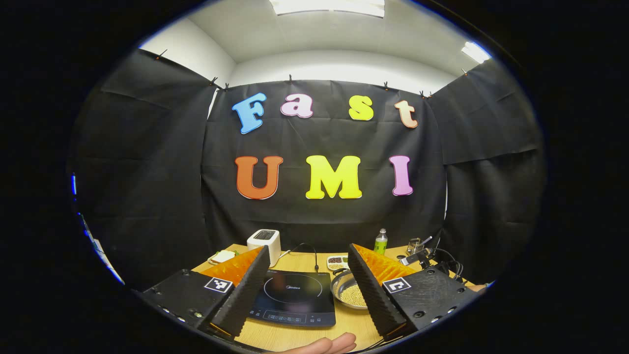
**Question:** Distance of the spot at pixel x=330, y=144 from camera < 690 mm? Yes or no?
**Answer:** No.

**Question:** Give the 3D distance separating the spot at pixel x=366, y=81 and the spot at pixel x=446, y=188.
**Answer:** 1193 mm.

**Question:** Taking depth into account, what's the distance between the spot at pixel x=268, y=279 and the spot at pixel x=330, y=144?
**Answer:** 905 mm.

